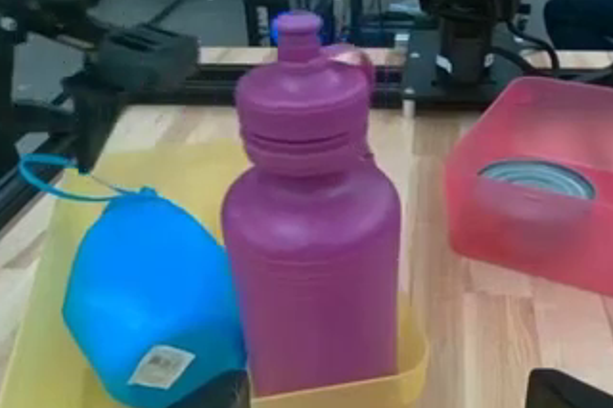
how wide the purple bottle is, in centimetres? 7 centimeters
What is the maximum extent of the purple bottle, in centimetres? 15 centimeters
